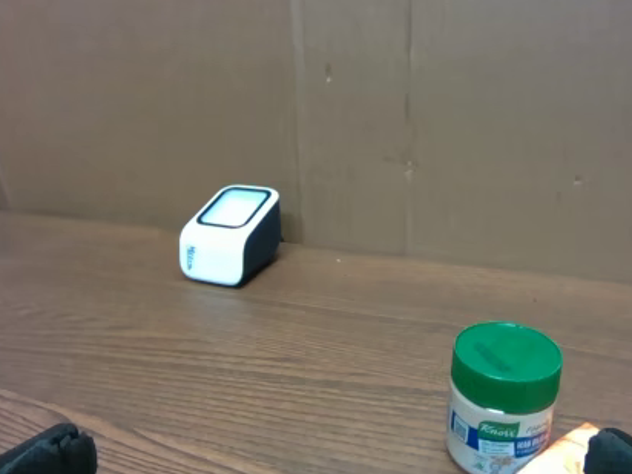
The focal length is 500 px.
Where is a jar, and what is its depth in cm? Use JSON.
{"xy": [505, 370], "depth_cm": 29.1}
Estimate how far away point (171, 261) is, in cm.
65.9
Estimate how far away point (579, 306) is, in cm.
52.6
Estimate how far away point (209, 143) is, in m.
0.702
